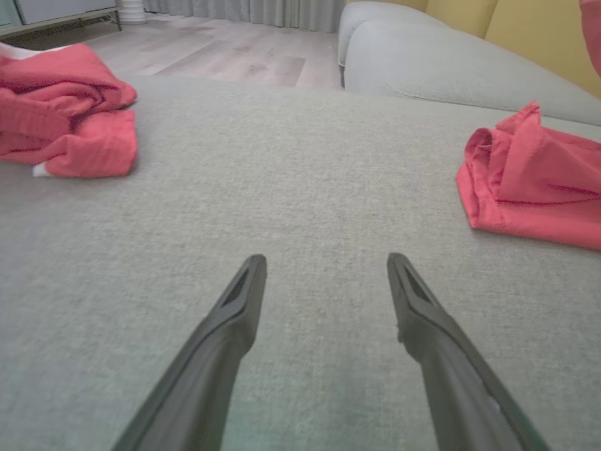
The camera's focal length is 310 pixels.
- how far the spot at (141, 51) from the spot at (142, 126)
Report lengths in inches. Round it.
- Approx. 86 in.
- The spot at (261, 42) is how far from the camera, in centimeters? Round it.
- Approx. 251 cm.
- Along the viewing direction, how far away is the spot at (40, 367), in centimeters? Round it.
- Approx. 13 cm.
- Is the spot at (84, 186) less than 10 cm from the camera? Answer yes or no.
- No.
